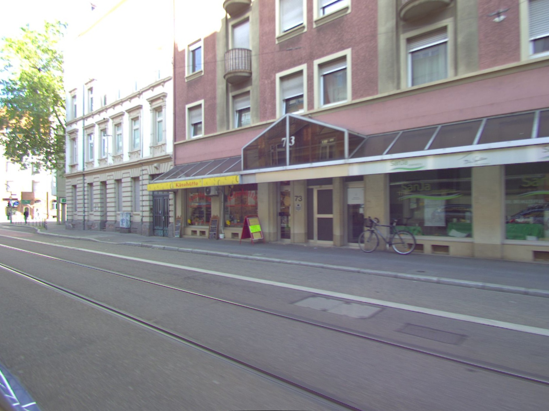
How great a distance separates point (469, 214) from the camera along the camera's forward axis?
1110 centimetres

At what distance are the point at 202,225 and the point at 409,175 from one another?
33.2 ft

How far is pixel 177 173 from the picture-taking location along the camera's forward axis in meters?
16.9

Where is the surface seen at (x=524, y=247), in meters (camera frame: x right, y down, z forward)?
(6.29, 1.03, 8.66)

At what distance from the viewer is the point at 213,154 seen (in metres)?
16.2

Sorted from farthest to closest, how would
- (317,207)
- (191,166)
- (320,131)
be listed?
(191,166), (317,207), (320,131)

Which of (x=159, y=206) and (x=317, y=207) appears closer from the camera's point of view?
(x=317, y=207)

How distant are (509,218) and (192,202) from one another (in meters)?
14.6

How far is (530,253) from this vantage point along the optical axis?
8559 mm

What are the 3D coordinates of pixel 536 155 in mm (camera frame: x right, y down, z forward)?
(5482, -1019, 7195)

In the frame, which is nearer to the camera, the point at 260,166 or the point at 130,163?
the point at 260,166

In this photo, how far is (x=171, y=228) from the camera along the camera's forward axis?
18377 mm

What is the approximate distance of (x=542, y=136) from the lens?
278 inches

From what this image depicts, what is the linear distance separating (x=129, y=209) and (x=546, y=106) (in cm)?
2084

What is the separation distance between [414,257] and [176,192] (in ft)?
41.8

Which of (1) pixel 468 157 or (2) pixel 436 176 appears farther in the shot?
(2) pixel 436 176

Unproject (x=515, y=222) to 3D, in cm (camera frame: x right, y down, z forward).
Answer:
(628, 42, 894)

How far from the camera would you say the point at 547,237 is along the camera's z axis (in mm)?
8632

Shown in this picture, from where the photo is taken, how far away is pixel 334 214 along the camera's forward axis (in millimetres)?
12487

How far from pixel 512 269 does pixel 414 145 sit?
167 inches

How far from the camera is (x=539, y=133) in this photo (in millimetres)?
8281

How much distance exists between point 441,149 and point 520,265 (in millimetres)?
3202

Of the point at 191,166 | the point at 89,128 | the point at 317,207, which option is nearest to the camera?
the point at 317,207
